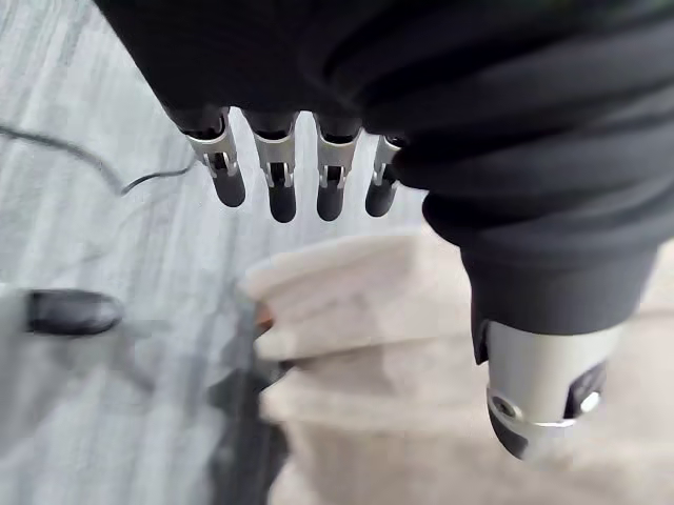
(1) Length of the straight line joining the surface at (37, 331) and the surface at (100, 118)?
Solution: About 35.5 centimetres.
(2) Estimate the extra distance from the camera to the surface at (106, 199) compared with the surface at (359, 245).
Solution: About 17.8 centimetres.
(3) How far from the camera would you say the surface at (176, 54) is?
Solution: About 7.1 centimetres.
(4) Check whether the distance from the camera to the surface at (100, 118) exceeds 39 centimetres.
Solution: Yes.
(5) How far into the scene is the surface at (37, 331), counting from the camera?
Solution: About 44.1 centimetres.
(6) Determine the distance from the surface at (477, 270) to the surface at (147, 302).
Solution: About 56.6 centimetres.
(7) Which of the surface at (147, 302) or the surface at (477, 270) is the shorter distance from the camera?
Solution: The surface at (477, 270).
